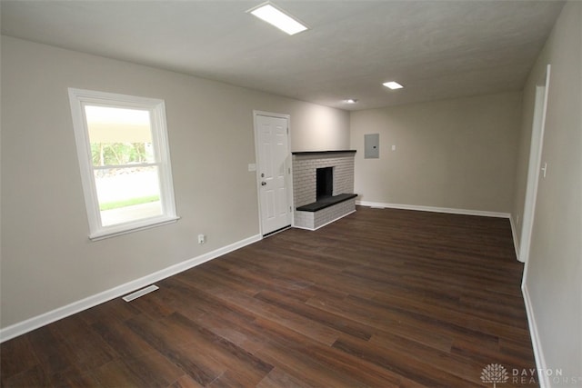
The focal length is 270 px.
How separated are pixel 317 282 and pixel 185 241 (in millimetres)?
1718

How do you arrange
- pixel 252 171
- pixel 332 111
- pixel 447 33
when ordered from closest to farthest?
pixel 447 33, pixel 252 171, pixel 332 111

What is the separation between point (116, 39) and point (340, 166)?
4960 mm

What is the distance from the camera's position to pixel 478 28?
221 cm

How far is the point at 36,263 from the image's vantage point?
232 cm

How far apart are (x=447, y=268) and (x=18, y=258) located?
4179mm

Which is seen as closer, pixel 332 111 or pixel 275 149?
pixel 275 149

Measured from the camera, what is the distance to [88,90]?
2.53 m

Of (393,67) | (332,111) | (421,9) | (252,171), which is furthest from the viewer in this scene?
(332,111)

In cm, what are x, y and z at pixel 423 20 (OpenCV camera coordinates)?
(100, -131, 205)

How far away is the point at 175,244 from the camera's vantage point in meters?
3.31

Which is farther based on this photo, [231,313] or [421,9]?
[231,313]

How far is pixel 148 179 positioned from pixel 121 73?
1.13 metres

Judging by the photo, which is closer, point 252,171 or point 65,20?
point 65,20

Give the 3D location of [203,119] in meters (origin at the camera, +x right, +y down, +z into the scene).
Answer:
(-1.13, -0.96, 3.50)

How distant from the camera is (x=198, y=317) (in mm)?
2408

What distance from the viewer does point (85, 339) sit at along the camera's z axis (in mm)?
2170

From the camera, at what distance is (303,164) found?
523cm

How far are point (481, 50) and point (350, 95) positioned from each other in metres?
2.34

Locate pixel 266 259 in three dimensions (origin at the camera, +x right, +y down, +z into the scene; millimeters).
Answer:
(-325, 883, 3664)

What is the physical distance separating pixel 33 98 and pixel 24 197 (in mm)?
815

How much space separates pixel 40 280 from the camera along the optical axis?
7.68ft

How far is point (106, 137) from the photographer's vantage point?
275cm
